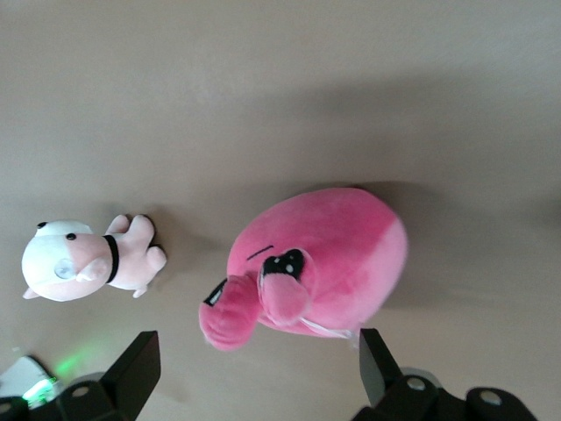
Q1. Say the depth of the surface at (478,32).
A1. About 28.1 cm

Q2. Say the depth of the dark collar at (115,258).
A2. About 49.9 cm

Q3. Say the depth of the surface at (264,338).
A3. About 53.4 cm

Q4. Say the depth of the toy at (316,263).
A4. About 25.6 cm

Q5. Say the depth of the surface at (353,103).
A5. About 34.6 cm

